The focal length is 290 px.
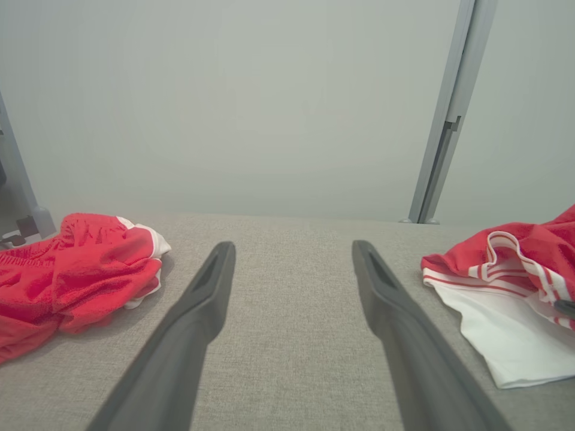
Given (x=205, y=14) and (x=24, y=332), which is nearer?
(x=24, y=332)

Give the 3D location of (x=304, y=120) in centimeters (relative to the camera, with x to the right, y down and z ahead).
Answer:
(3.8, -21.0, 65.1)

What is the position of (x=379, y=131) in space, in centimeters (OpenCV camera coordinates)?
(20.9, -18.9, 66.0)

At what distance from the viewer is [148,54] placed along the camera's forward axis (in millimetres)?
592

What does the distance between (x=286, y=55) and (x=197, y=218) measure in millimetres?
388

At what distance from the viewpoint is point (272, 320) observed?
25.3cm

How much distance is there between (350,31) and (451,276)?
1.686ft

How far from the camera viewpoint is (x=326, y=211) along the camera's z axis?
74.4 centimetres

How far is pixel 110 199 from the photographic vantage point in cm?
73.7

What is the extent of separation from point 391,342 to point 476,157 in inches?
30.17

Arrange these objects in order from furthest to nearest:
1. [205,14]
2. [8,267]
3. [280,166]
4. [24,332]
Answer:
[280,166]
[205,14]
[8,267]
[24,332]

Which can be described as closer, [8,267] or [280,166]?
[8,267]

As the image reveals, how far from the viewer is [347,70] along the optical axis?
60.4cm

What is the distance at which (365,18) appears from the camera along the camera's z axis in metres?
0.56

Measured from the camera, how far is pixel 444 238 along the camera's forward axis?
0.40 meters

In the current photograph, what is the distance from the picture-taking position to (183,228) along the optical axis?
1.332 feet

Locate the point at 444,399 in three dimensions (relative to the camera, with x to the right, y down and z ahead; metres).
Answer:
(0.029, 0.034, 0.054)

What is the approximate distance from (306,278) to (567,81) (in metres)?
0.75

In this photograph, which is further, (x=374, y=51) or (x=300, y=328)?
(x=374, y=51)

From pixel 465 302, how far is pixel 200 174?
0.60 m

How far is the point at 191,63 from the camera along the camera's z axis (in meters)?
0.60

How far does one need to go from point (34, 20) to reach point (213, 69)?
1.183 feet

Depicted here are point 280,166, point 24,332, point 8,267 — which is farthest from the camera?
point 280,166
